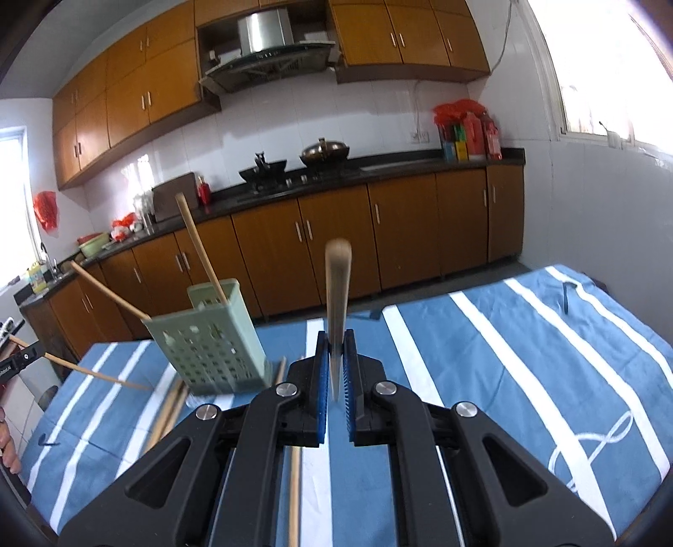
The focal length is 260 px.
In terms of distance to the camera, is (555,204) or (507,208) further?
(507,208)

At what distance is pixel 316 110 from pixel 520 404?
6.499 feet

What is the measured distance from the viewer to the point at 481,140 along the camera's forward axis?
1.447 meters

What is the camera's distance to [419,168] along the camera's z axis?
133.2cm

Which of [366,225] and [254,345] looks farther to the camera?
[366,225]

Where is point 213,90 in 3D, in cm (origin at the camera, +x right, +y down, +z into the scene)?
(-84.9, -126.0, 131.3)

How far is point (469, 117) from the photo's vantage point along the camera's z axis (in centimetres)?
139.8

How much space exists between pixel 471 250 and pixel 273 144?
5.183 feet

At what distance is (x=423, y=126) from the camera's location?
5.711ft

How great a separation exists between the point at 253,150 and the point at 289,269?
3.161ft

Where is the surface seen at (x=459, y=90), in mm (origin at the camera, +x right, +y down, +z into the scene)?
(1042, -1557, 1620)

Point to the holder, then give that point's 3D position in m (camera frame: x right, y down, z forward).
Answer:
(210, 337), at (-0.147, 0.075, 0.273)

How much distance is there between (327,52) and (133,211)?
77.63 inches

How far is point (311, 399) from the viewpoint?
0.241 feet

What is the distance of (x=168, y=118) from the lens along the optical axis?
1.232 metres

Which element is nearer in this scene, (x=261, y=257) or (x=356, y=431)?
(x=356, y=431)

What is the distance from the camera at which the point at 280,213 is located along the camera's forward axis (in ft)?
4.432

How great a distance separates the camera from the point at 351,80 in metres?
1.511
